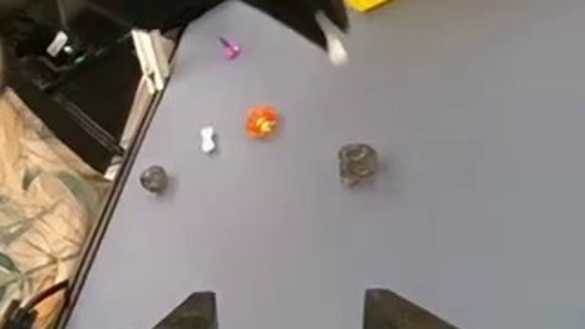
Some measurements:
From the camera's viewpoint, the closer of the point at x=42, y=302 and the point at x=388, y=302 is the point at x=388, y=302.
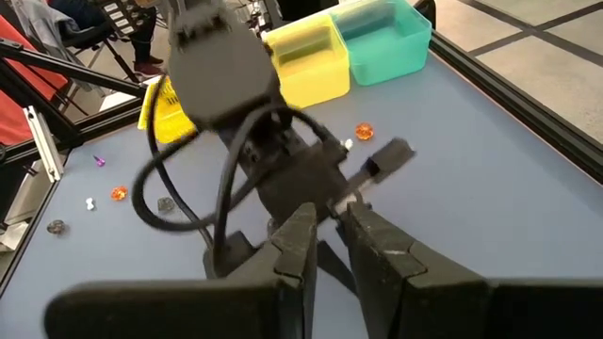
From the camera's viewpoint, the closer of the point at x=550, y=19 and the point at x=24, y=58 is the point at x=24, y=58.
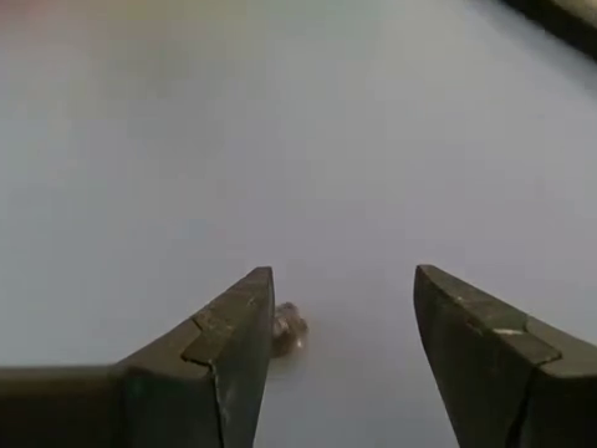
From the camera's viewpoint, the closer of the point at x=595, y=25 and the point at x=310, y=143 is the point at x=310, y=143.
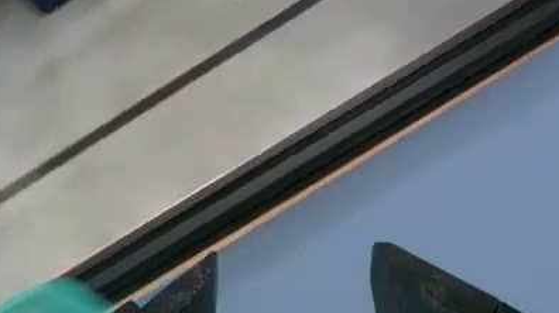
From the camera's viewpoint, the closer of the point at x=38, y=21 and the point at x=249, y=136 is the point at x=249, y=136.
